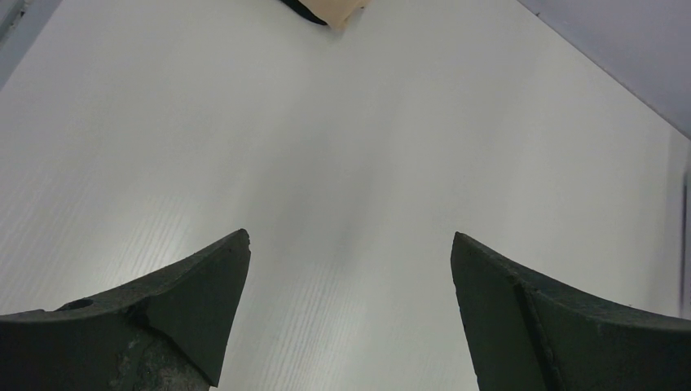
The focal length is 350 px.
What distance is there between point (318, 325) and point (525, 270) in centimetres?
28.4

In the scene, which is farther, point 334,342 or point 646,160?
point 646,160

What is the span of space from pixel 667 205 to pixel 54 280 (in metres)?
0.853

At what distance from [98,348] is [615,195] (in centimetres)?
67.5

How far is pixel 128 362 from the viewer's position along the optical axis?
0.223ft

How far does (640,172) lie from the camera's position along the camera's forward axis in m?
0.584

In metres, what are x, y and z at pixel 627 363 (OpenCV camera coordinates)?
(0.044, 0.026, 0.056)

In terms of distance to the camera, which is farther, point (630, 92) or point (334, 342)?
point (630, 92)

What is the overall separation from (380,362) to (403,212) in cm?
16.4

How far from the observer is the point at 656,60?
0.549 m

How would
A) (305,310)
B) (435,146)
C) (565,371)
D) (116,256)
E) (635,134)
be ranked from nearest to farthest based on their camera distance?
(565,371)
(116,256)
(305,310)
(435,146)
(635,134)

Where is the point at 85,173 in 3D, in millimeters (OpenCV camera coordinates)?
(-224, -21, 292)

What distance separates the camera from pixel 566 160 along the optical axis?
1.692 feet

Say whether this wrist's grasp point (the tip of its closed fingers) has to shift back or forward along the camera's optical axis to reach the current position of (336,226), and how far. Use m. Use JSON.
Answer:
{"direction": "forward", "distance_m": 0.221}

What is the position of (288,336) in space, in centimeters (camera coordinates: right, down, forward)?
(-6.1, 13.3, 34.1)

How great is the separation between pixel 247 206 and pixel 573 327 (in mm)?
307

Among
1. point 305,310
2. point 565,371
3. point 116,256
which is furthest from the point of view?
point 305,310

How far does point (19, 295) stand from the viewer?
269 millimetres

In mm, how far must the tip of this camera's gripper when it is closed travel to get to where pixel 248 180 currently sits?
219

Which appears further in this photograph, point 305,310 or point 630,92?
point 630,92

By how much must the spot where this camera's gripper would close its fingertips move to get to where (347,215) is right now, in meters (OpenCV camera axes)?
(-0.003, 0.000, 0.226)

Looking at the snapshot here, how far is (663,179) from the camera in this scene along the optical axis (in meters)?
0.607

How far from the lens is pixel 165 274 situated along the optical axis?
9.6 centimetres

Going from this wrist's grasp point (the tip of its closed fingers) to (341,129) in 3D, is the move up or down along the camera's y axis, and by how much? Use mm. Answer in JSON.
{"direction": "up", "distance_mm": 92}

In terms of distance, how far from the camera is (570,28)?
1.781ft

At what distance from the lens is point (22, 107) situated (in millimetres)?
281

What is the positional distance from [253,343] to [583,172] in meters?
0.517
